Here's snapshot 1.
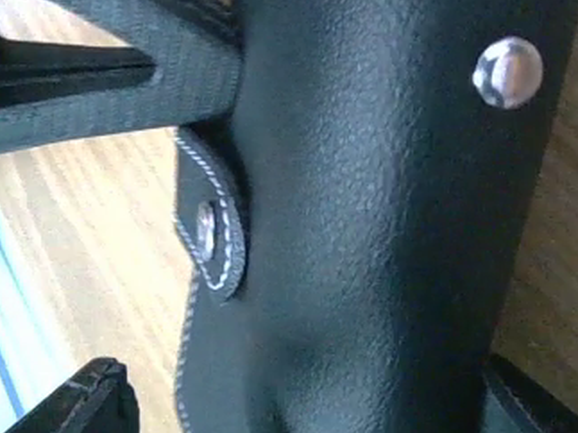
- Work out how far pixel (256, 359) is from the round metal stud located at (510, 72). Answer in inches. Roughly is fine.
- Close to 2 inches.
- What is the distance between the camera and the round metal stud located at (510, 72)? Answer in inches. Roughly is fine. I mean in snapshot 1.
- Roughly 3 inches.
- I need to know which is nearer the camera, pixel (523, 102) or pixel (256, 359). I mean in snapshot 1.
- Pixel (523, 102) is closest.
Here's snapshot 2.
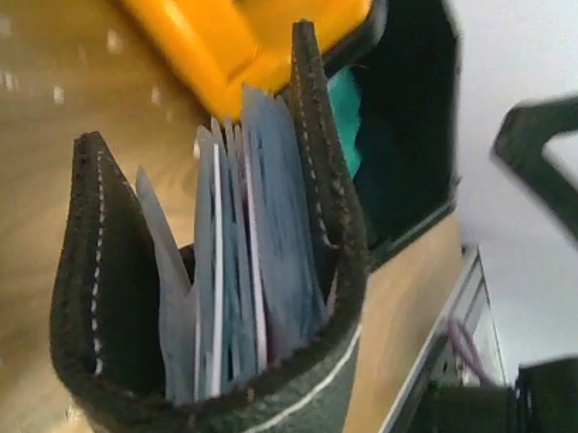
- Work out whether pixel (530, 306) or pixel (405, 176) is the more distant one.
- pixel (530, 306)
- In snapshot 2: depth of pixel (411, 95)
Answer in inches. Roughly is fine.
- Close to 14 inches.
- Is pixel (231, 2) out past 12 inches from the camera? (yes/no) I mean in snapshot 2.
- no
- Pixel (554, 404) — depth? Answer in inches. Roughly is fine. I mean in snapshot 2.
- It's about 14 inches away.
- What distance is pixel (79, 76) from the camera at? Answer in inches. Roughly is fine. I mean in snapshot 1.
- That's 5 inches.
